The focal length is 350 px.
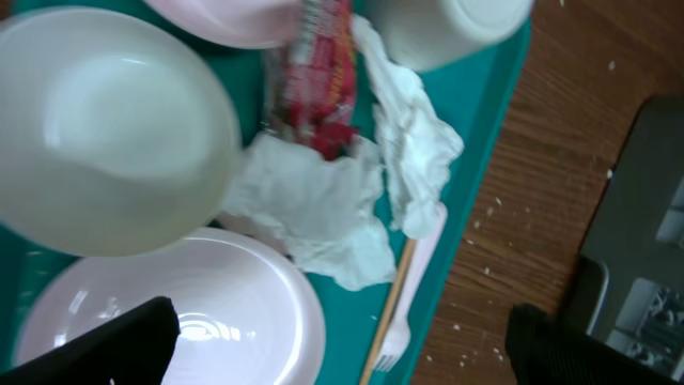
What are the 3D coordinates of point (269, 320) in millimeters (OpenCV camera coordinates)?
(-55, 95, 261)

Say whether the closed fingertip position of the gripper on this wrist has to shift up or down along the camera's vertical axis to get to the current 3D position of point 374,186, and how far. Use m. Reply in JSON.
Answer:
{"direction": "up", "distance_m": 0.038}

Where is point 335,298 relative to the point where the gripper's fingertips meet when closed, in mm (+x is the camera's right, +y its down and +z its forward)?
(-5, 50, 181)

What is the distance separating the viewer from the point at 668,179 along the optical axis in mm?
296

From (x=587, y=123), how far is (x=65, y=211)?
1.324ft

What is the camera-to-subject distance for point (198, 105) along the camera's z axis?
0.203m

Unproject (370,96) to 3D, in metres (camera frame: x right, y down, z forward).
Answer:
(0.019, -0.069, 0.246)

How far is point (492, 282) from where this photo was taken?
0.326 m

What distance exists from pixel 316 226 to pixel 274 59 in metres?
0.106

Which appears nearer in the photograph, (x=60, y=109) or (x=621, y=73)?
(x=60, y=109)

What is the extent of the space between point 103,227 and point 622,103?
16.94 inches

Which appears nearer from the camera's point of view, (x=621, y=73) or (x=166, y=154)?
(x=166, y=154)

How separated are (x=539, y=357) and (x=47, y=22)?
8.81 inches

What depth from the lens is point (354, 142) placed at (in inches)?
8.57

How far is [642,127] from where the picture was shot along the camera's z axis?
0.322m

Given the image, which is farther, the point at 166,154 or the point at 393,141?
the point at 393,141

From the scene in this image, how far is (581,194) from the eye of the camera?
0.334 meters

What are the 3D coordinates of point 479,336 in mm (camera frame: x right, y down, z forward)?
(133, 139, 337)

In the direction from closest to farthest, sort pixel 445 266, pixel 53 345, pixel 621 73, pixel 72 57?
pixel 72 57, pixel 53 345, pixel 445 266, pixel 621 73

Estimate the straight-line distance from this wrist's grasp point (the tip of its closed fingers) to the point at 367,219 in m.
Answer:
0.127

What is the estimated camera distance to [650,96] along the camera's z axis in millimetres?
331

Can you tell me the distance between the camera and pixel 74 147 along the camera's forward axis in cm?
19.7

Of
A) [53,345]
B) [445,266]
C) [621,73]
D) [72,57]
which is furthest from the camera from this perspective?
[621,73]

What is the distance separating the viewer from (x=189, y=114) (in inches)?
8.06

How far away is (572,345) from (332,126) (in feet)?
0.527

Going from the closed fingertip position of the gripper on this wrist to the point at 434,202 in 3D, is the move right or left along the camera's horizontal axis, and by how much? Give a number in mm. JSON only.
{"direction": "right", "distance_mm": 68}

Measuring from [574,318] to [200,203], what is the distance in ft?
1.199
